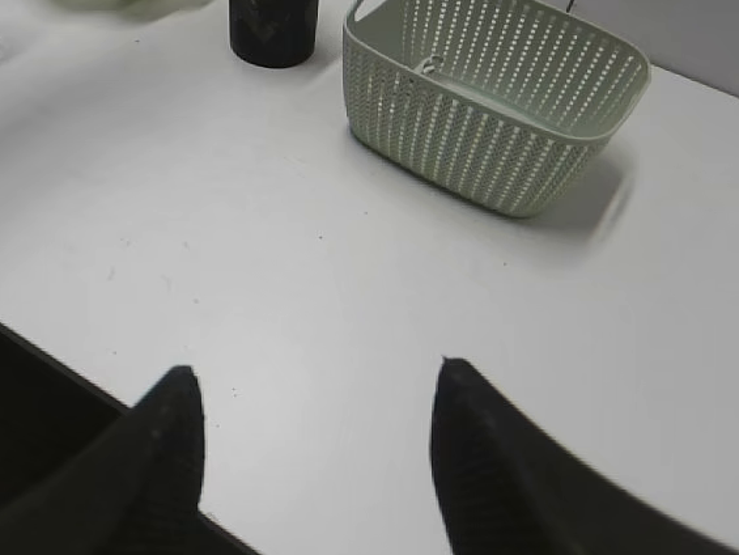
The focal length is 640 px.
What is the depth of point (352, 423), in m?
0.357
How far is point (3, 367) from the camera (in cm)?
113.4
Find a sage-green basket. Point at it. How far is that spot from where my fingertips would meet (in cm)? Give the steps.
Where the fingertips would meet: at (322, 413), depth ≈ 12.1 cm
Sage-green basket: at (495, 115), depth ≈ 40.2 cm
Forward = object depth − fingertip depth = 40.2 − 12.1 = 28.1 cm
Right of the fingertips ≈ 10.5 cm
Down from the fingertips ≈ -12.7 cm
Straight-line distance = √(forward² + right² + down²) = √(28.1² + 10.5² + (-12.7)²) = 32.6 cm
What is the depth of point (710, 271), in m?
0.456
